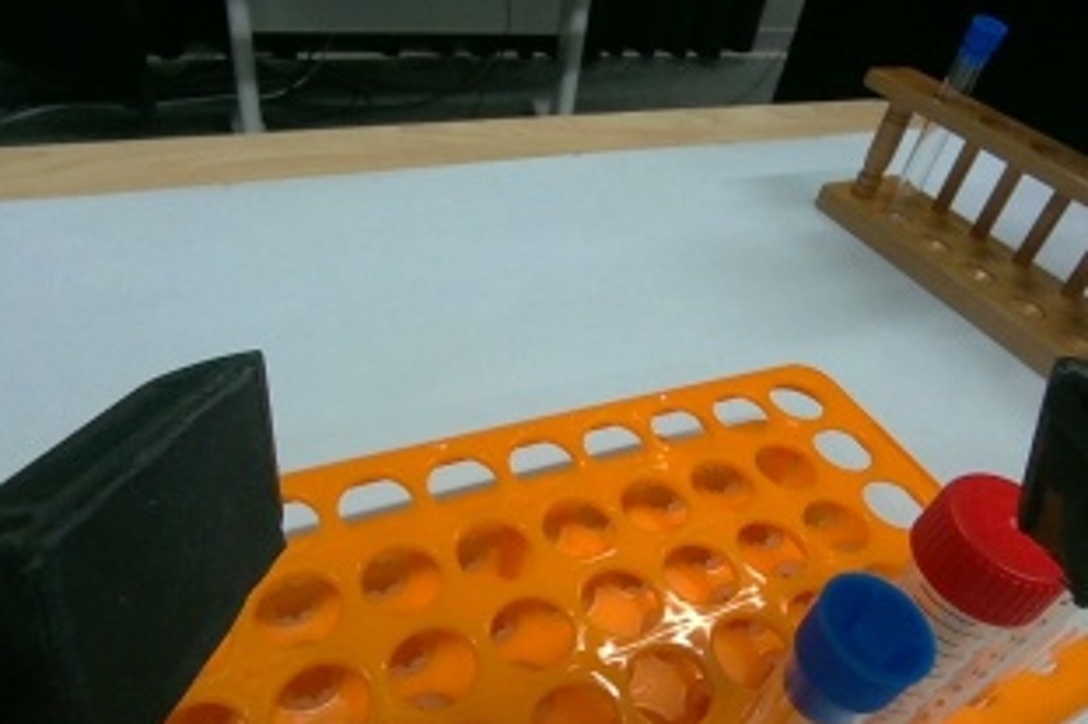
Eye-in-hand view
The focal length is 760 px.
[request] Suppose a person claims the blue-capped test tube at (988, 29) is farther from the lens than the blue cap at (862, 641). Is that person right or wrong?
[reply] Right.
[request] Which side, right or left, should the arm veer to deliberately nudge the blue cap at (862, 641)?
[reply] Right.
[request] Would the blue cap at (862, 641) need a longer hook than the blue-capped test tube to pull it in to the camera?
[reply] No.
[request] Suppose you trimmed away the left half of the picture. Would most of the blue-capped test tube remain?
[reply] Yes.
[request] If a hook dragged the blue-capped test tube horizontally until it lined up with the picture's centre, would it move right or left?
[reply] Left.
